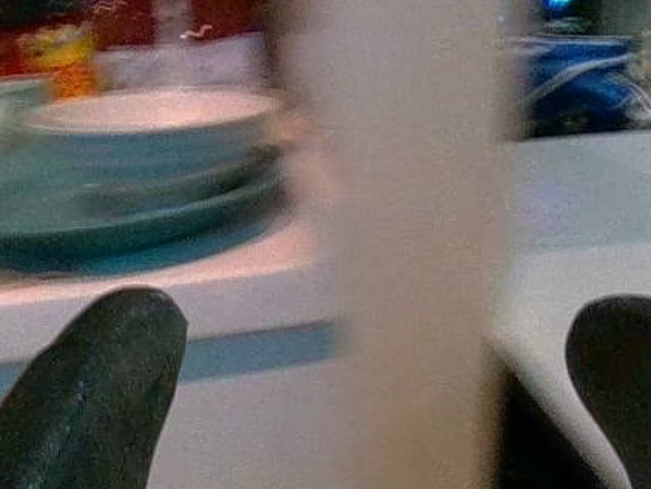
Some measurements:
Operator: How far away does point column 380, row 10 sit from the point where this was shot?
Robot: 26.2 centimeters or so.
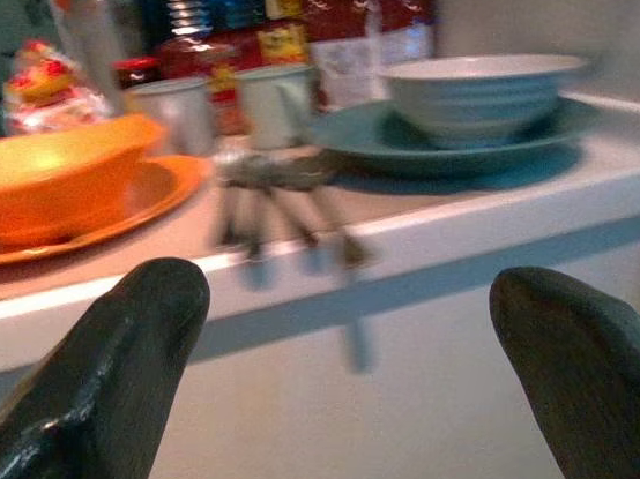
Operator: How far away does point column 62, row 255 sit from the point where this was shot?
Robot: 30.9 centimeters or so.
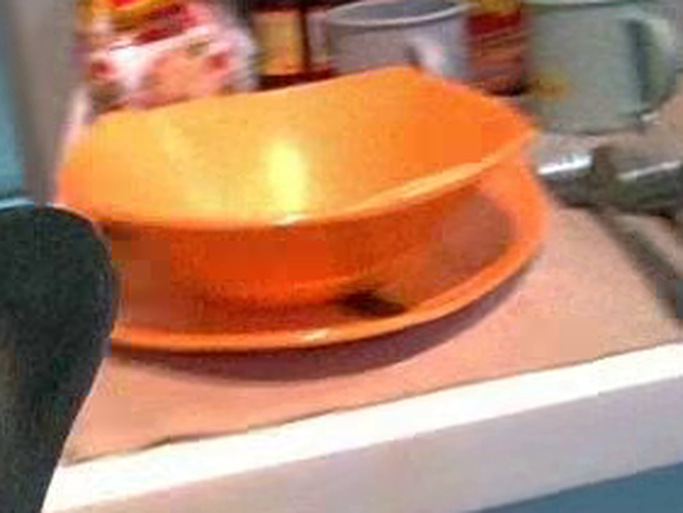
Operator: How far away does point column 198, row 61 sit from the point where this was shot?
Robot: 59.6 centimeters or so.
